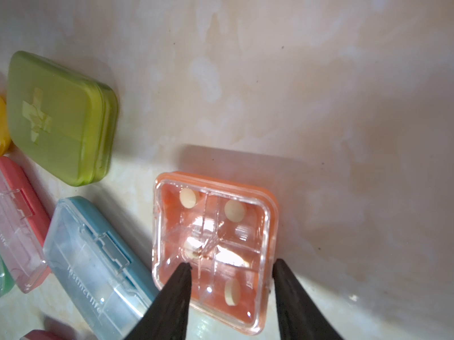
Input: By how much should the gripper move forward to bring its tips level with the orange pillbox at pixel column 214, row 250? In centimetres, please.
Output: I'd say 0.8 centimetres.
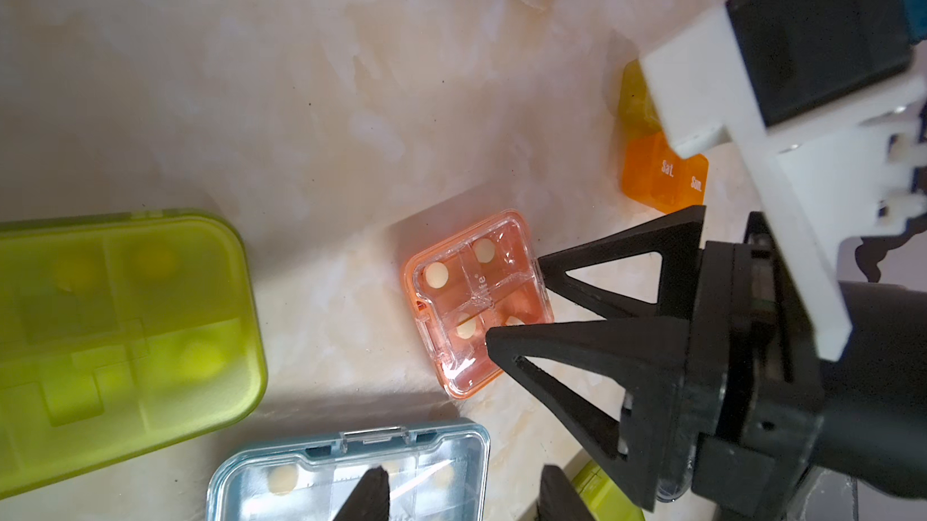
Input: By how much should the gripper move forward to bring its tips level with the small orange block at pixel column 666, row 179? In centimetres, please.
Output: I'd say 18.0 centimetres.
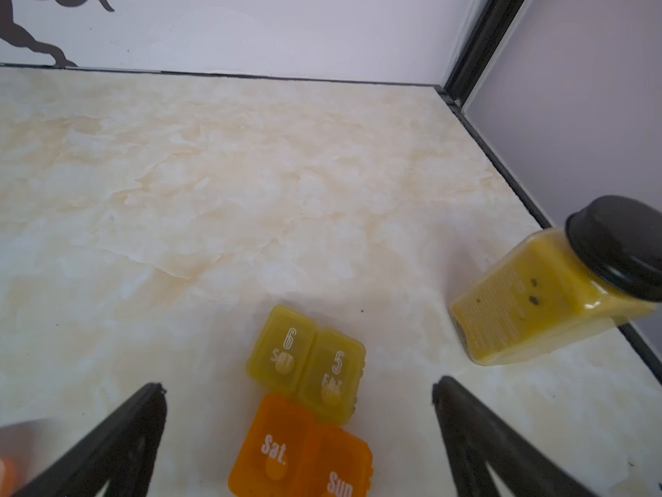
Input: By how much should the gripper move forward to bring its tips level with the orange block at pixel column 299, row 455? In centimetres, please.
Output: I'd say 1.5 centimetres.
